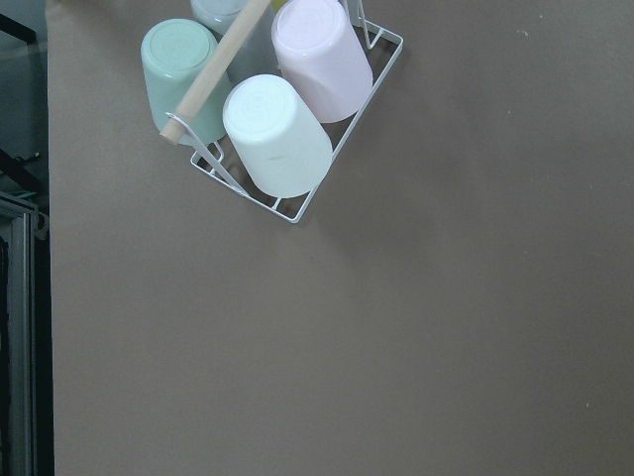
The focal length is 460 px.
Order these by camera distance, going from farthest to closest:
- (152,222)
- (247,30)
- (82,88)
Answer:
1. (82,88)
2. (152,222)
3. (247,30)

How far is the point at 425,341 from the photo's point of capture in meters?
0.439

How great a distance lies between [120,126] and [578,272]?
49.9 cm

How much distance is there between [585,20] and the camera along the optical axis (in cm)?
47.9

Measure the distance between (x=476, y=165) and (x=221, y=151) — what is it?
261mm

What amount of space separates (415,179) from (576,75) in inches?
7.72

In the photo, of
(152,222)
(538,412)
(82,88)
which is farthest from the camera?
(82,88)

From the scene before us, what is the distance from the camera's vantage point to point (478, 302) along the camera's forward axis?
1.444 ft

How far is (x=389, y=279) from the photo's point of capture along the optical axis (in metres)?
0.453

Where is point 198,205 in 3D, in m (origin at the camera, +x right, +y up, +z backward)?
(-0.126, 0.037, -0.489)

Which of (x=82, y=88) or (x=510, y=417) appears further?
(x=82, y=88)

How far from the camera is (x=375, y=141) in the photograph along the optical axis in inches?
18.90

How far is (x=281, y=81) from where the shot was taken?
0.326 metres

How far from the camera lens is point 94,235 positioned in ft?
1.626

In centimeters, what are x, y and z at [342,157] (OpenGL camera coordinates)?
(2.6, 8.7, -48.1)

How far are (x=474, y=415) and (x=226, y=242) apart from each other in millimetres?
291

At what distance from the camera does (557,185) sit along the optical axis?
452 mm

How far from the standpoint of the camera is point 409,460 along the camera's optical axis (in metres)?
0.422

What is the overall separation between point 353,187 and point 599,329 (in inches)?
10.50

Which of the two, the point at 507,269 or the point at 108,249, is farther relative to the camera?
the point at 108,249

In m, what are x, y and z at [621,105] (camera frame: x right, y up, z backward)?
(0.304, 0.135, -0.459)

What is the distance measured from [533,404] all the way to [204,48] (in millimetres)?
412

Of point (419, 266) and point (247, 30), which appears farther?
point (419, 266)
